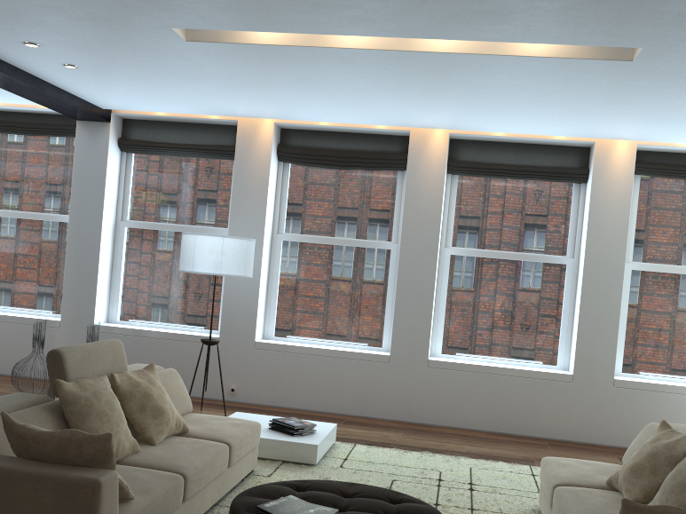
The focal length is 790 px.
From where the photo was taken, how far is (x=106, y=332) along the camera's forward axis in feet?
28.2

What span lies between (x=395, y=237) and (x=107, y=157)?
3263 mm

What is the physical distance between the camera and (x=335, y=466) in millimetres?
5899

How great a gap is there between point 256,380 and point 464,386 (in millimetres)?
2183

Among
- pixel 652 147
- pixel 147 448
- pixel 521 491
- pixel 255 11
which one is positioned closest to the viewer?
pixel 147 448

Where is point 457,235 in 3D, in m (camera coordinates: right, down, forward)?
(1.22, -0.23, 8.42)

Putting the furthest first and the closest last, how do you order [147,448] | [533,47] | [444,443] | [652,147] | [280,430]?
[652,147]
[444,443]
[280,430]
[533,47]
[147,448]

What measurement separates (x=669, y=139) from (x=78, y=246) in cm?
618

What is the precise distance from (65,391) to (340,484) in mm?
1501

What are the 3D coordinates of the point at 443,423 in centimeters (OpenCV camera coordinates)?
(103, 170, 801)

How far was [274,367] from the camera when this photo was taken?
8292mm

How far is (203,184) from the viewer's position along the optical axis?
8873 millimetres

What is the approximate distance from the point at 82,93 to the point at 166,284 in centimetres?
227

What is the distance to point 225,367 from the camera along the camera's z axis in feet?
27.5

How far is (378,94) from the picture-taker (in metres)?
6.66

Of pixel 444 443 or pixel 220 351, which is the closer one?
pixel 444 443

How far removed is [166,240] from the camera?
8880 mm

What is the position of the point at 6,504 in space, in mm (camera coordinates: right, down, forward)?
(-1345, 990, 3104)

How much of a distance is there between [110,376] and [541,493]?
9.30ft

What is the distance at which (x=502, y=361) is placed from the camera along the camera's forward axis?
8.26 metres

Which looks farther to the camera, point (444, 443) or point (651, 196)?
point (651, 196)

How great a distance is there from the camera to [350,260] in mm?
8546

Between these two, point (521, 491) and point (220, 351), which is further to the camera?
point (220, 351)
